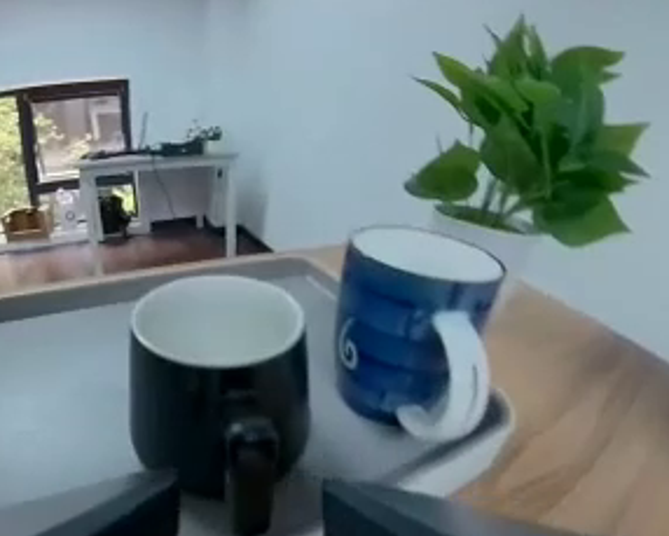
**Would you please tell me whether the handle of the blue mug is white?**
Yes, the blue mug has a white handle.

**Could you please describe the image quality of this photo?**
Slightly soft and blurry.

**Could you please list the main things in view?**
There are two mugs on a grey tray, a leafy green plant, a wooden surface, a white table and a window.

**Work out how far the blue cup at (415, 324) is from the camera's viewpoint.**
0.148m.

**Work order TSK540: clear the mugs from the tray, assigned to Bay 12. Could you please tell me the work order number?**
TSK540

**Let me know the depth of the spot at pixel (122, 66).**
2.298m.

